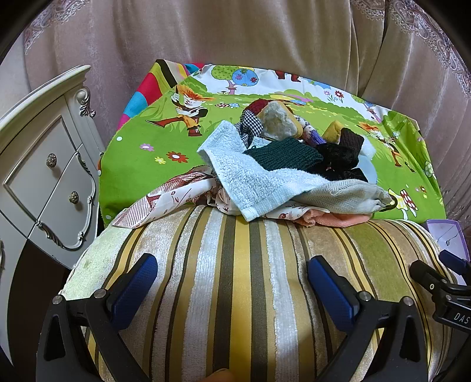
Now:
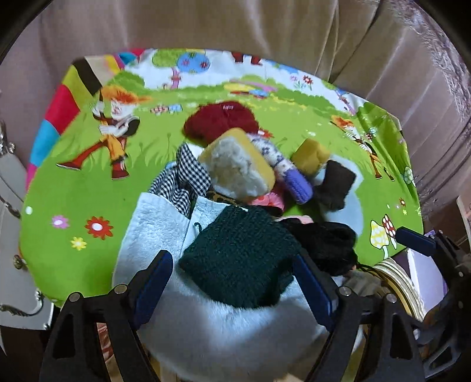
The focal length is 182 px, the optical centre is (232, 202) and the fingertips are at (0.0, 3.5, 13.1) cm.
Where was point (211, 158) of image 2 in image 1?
[263, 115]
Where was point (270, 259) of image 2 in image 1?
[298, 155]
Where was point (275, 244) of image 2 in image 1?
[301, 150]
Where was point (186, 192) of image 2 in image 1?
[246, 135]
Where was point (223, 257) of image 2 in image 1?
[270, 152]
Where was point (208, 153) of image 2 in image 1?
[261, 113]
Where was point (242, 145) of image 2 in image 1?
[281, 106]
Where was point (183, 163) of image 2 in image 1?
[246, 118]
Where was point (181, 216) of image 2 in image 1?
[243, 143]
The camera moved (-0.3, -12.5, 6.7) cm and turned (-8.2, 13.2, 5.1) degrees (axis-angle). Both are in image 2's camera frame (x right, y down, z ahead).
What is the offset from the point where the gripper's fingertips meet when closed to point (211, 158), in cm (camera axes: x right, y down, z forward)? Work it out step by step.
Match in image 1: (263, 115)
Lens distortion: too large to triangulate
Depth ≈ 15.2 cm
Right of the camera = (x − centre x) × depth / focal length = (211 − 232) × 15.2 / 182 = -1.8 cm
Down from the camera = (y − centre y) × depth / focal length = (158 − 202) × 15.2 / 182 = -3.7 cm
From the fingertips = (right, down, depth) − fingertips = (-1.8, -3.7, 15.2) − (0.0, 3.5, 13.1) = (-1.8, -7.2, 2.1) cm
Between the fingers? no
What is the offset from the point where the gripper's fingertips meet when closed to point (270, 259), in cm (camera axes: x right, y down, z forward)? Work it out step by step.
Match in image 1: (298, 155)
Lens distortion: small
With the camera's turn undone = (298, 155) rotated by (8.2, -13.2, -5.1) degrees = (250, 125)
Shift in y = 125 − 259 = -134 px
Pixels from centre = 125 − 202 = -77 px
Depth = (focal length × move down − pixels from centre × move ahead) / shift = (182 × (-12.5) − (-77) × 6.7) / (-134) = (-2275 − (-515.9)) / (-134) = -1759.1 / (-134) = 13.1 cm
Right of the camera ≈ 2.9 cm
Down from the camera ≈ 4.3 cm
From the fingertips = (right, down, depth) − fingertips = (2.9, 4.3, 13.1) − (0.0, 3.5, 13.1) = (2.9, 0.8, 0.0) cm
Between the fingers? maybe
